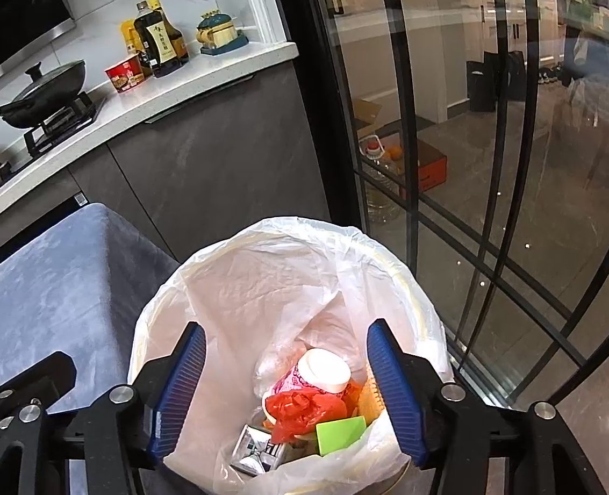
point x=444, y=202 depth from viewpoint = 62.8 centimetres
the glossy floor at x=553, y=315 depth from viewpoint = 45.4 centimetres
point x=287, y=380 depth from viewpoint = 30.9 centimetres
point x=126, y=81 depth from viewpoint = 88.4 centimetres
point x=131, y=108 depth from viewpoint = 65.4 centimetres
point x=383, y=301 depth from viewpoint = 29.7 centimetres
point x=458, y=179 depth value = 55.6 centimetres
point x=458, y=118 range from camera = 47.3 centimetres
